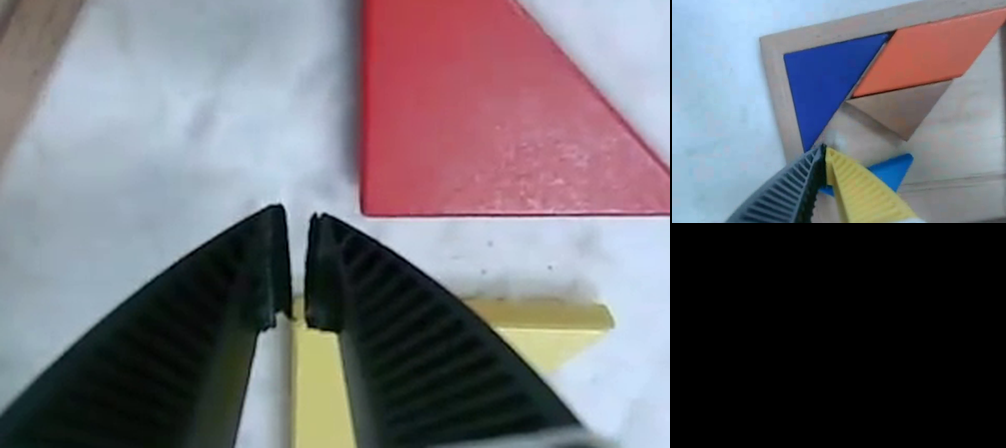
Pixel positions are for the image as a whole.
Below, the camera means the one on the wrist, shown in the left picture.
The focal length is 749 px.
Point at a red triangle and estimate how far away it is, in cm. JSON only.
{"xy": [480, 109], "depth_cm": 13.7}
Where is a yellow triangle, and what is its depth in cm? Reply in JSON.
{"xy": [532, 328], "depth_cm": 15.7}
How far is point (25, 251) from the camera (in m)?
0.160
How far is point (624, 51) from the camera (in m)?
0.142
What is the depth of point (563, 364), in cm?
17.0
